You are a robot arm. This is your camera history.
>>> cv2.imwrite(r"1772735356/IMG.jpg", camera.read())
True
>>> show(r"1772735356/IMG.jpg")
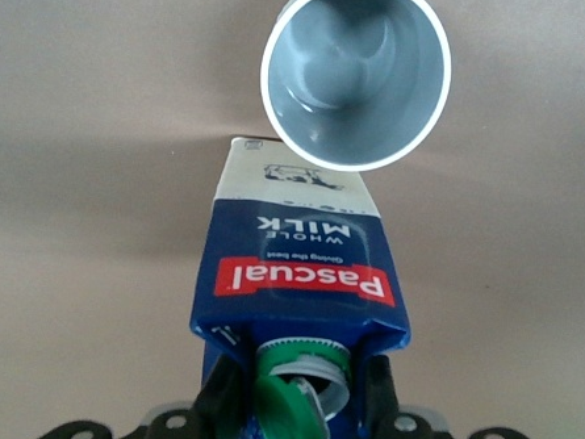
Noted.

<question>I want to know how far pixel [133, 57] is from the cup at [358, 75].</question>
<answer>Around 0.132 meters.</answer>
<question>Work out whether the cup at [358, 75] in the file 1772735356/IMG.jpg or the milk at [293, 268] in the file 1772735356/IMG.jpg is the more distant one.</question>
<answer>The cup.</answer>
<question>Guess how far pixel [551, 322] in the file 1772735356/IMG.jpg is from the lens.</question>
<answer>Around 0.395 meters.</answer>
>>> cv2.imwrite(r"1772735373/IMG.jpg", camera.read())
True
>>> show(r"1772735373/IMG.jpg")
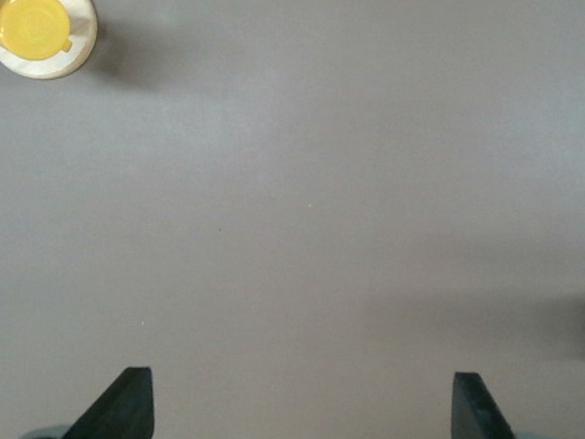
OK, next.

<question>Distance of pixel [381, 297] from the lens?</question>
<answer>Around 0.637 meters.</answer>
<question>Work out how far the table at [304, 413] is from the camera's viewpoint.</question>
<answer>Around 0.659 meters.</answer>
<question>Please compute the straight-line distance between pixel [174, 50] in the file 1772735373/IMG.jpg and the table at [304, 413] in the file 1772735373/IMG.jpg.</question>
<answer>Around 0.483 meters.</answer>
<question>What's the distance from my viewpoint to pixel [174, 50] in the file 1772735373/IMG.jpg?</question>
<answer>Around 0.628 meters.</answer>
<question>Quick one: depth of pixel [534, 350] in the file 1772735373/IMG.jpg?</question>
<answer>Around 0.628 meters.</answer>
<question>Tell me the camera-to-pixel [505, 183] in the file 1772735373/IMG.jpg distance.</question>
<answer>Around 0.611 meters.</answer>
